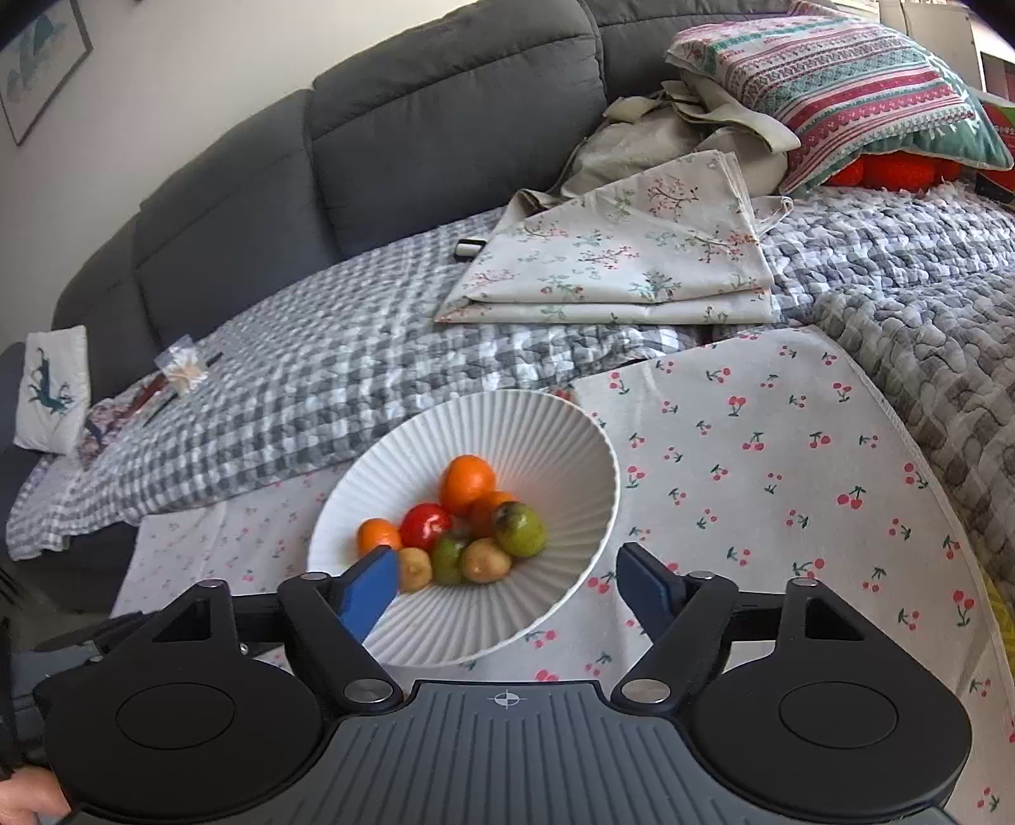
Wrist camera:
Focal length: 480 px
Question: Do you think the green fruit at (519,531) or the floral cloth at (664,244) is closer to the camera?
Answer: The green fruit.

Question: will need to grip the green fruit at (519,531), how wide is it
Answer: 2.8 cm.

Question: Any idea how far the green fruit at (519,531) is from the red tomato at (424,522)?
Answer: 7.5 cm.

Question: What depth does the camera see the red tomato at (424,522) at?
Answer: 30.0 cm.

